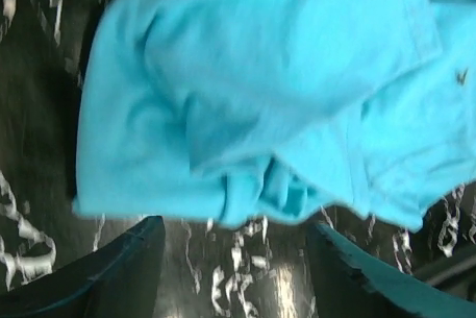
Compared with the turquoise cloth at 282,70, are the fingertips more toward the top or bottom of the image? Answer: Bottom.
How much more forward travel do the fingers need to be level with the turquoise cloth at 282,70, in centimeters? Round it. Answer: 9 centimeters.
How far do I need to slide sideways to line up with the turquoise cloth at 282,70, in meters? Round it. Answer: Right 0.02 meters.
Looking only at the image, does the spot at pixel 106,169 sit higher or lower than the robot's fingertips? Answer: Higher.
